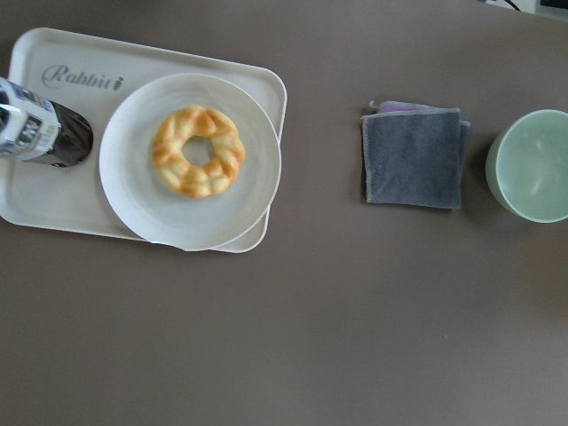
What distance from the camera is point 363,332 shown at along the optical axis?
0.52 meters

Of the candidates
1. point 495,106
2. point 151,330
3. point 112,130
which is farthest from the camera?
point 495,106

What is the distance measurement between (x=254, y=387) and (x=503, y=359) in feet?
1.09

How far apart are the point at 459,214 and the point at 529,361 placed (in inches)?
8.87

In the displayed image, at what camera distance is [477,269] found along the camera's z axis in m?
0.54

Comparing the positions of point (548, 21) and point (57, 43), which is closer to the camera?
point (57, 43)

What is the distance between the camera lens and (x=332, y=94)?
1.645 ft

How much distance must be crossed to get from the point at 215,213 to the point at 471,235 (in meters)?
0.33

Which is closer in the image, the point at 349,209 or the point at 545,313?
the point at 349,209

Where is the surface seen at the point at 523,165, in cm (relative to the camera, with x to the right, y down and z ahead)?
(30.7, -6.0, 52.9)

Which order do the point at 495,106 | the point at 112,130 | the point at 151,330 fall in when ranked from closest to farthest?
the point at 112,130 → the point at 151,330 → the point at 495,106

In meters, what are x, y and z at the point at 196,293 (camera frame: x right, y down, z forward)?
(-0.106, 0.098, 0.492)

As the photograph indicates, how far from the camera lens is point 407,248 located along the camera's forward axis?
0.52 metres

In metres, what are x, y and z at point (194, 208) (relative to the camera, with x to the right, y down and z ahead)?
(-0.106, -0.004, 0.482)

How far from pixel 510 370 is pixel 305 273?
31.1cm

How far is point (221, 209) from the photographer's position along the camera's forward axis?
19.10 inches

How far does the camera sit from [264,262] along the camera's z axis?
500 millimetres

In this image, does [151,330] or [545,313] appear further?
[545,313]

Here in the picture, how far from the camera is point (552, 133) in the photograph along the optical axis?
0.51 meters

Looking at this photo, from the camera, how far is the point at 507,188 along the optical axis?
0.53 m

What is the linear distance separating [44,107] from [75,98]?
118 mm

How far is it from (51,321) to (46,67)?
0.948ft

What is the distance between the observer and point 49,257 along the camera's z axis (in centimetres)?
46.9
